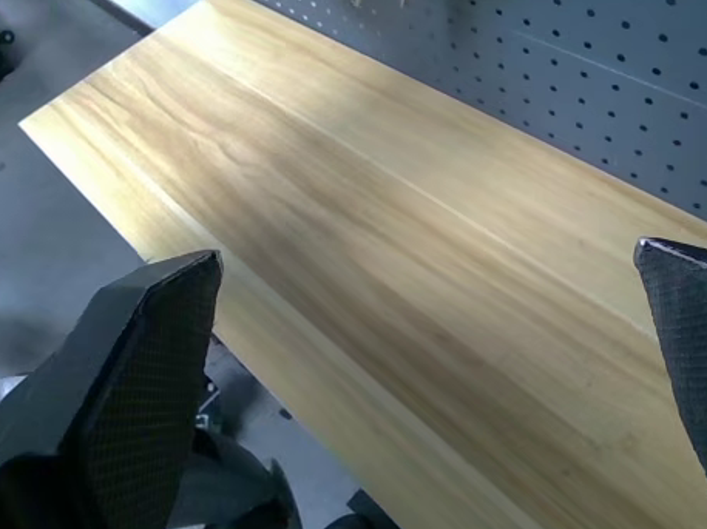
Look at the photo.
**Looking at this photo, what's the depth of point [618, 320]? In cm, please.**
It's roughly 39.3 cm from the lens.

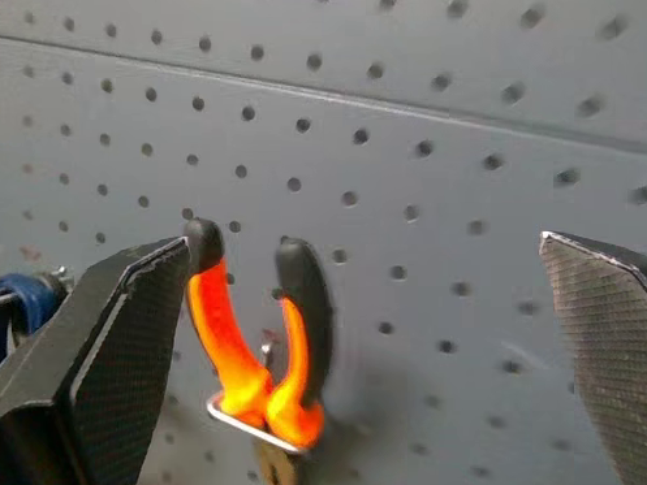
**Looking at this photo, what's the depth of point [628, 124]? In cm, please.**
It's roughly 17.0 cm from the lens.

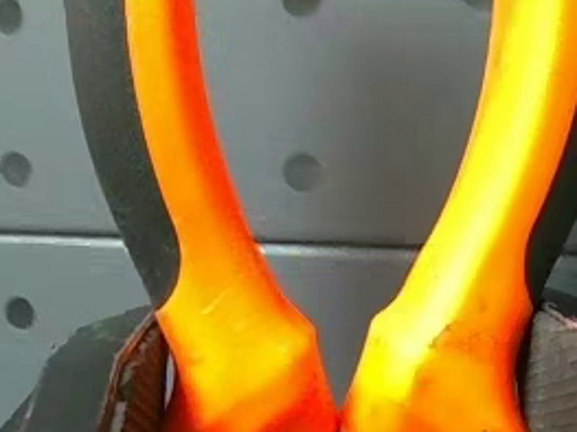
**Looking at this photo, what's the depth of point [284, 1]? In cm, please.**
It's roughly 13.1 cm from the lens.

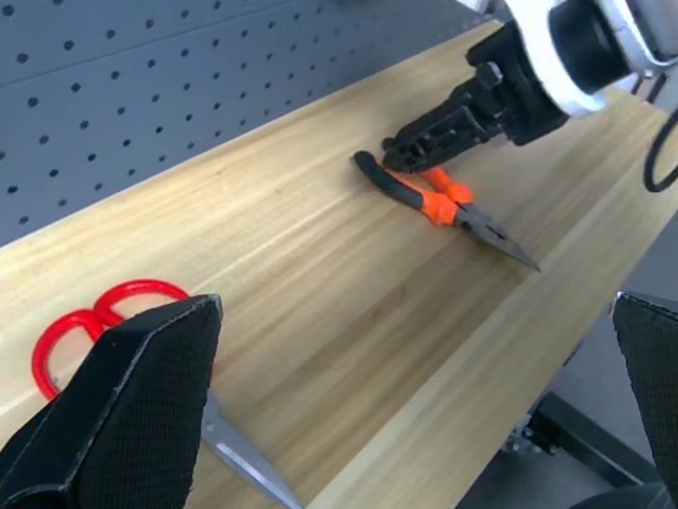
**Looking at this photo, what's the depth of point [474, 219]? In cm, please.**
It's roughly 41.0 cm from the lens.

